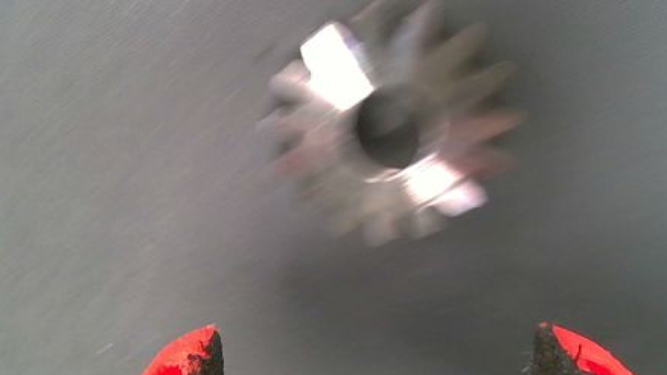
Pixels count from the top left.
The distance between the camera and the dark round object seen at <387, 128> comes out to 4.5in.
